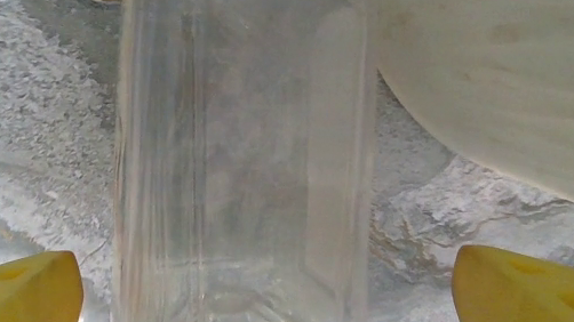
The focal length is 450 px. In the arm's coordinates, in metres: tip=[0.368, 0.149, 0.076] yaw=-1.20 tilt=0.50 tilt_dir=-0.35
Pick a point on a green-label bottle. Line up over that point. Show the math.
Green-label bottle: at (245, 170)
Going straight down, the gripper lands at: (207, 197)
Offset right in the picture ≈ 0.012 m
Offset up in the picture ≈ 0.008 m
Picture right, in the arm's axes = (cos(yaw), sin(yaw)) = (cos(-1.20), sin(-1.20)) = (0.362, -0.932)
Picture up, in the arm's axes = (-sin(yaw), cos(yaw)) = (0.932, 0.362)
Move = offset right × picture right + offset up × picture up = 0.012 × (0.362, -0.932) + 0.008 × (0.932, 0.362) = (0.012, -0.008) m
Target = tip + move = (0.368, 0.149) + (0.012, -0.008) = (0.380, 0.141) m
Length of the move = √(0.012² + (-0.008)²) = 0.014 m
Lined up before the move (within 0.02 m)? 0.014 < 0.02, so yes
